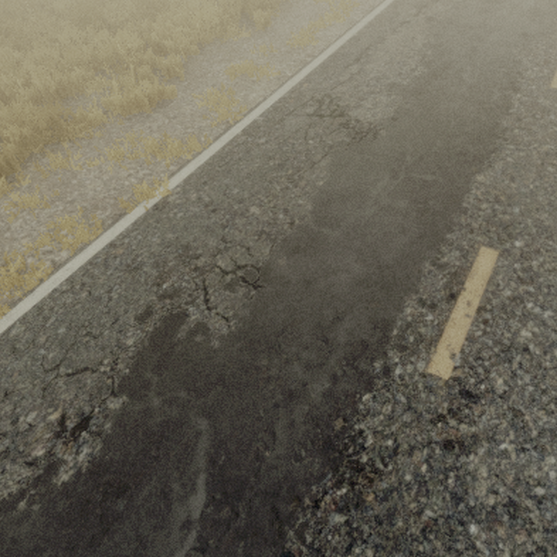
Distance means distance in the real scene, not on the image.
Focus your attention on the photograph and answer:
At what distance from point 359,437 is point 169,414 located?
1.43m

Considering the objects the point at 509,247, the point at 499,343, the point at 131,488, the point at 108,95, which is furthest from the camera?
the point at 108,95

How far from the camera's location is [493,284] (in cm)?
389

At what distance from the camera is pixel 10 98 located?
7.65 m

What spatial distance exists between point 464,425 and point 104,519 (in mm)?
2486

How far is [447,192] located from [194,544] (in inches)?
154

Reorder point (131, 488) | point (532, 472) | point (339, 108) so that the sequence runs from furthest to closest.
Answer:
point (339, 108) > point (131, 488) > point (532, 472)

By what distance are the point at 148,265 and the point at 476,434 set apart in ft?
10.9

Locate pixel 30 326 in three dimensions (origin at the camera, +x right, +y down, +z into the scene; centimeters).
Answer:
(-216, 41, 441)

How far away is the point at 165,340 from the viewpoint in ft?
13.3

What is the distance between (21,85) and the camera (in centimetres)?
765

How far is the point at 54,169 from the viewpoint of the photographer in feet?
20.4

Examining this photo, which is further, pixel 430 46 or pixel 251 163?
pixel 430 46

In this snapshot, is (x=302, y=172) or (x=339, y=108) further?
(x=339, y=108)

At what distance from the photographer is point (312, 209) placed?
486cm

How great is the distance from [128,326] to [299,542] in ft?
7.50

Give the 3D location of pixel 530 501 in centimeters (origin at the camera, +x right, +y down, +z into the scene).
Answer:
(164, 144, 282)

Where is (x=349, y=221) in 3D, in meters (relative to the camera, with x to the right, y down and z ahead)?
(0.76, -0.60, 4.64)

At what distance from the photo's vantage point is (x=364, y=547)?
2819 mm

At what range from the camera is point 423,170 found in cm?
502

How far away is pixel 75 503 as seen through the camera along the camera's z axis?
3.30 metres

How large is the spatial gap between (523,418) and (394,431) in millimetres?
950
